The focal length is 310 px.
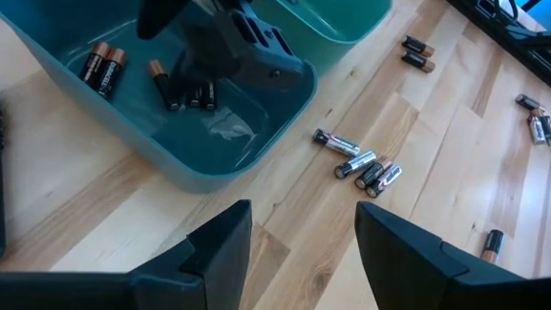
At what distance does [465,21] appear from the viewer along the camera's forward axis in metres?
0.554

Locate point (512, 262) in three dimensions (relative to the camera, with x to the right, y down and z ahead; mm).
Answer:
(274, 125, 349)

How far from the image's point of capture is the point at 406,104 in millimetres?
403

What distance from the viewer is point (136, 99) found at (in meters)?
0.273

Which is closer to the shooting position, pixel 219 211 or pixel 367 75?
pixel 219 211

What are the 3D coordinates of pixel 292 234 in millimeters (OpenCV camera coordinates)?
(15, 71, 274)

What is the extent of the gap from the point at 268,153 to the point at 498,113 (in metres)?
0.386

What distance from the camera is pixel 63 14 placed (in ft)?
0.807

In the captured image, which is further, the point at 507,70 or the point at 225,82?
the point at 507,70

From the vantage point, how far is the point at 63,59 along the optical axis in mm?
264

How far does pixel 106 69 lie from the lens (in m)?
0.265

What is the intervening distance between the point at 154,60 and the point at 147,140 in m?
0.126

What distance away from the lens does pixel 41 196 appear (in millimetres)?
221

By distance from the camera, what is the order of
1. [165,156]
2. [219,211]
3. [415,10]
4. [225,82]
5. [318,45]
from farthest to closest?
[415,10], [225,82], [318,45], [219,211], [165,156]

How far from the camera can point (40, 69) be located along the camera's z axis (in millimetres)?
259

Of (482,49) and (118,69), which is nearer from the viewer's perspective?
(118,69)

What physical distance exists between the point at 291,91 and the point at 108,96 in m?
0.158

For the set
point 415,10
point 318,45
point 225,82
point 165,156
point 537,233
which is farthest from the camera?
point 415,10

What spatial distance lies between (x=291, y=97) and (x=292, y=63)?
104 mm

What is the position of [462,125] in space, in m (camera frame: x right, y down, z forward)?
(0.259, -0.041, 0.424)

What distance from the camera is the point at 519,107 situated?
0.493m

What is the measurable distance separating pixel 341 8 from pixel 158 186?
0.309 metres

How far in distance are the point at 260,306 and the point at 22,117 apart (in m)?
0.236
